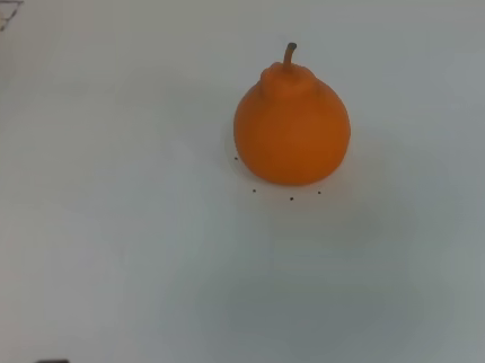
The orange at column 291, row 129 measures 3.2 inches across.
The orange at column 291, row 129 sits 18.5 inches from the camera.
